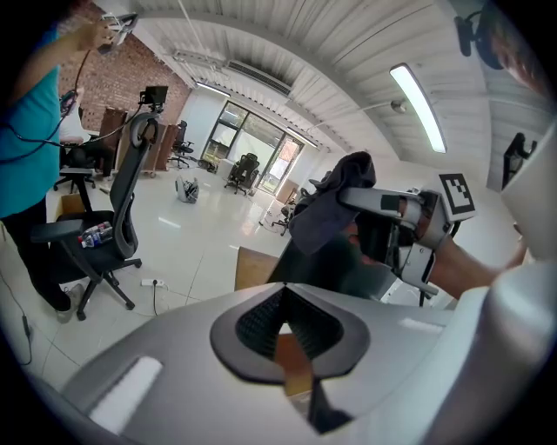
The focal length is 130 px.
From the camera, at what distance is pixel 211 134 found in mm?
3964

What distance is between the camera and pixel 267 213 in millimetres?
3316

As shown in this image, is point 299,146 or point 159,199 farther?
point 299,146

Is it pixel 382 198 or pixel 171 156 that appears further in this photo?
pixel 171 156

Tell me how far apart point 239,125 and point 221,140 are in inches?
33.88

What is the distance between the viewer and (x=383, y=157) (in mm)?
2403

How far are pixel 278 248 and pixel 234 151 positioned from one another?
4.129 meters

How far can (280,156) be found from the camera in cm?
490.4

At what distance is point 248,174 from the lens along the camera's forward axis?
3219mm

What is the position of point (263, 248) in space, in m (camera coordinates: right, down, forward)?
(-0.252, 0.426, 1.977)

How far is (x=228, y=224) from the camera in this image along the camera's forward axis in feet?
6.602

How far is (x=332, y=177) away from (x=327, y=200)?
0.031m

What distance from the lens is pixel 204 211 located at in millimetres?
1949

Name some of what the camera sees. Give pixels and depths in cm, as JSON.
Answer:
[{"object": "monitor", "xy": [348, 269], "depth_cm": 27.2}, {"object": "cloth", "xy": [335, 202], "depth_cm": 17.2}]

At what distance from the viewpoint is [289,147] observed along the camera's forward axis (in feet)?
15.720

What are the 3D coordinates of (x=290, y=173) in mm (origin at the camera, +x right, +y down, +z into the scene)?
(407, -1832, 4926)

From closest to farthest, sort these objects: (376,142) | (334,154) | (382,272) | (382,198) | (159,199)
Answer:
(382,198)
(382,272)
(159,199)
(376,142)
(334,154)

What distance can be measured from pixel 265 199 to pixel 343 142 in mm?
3010
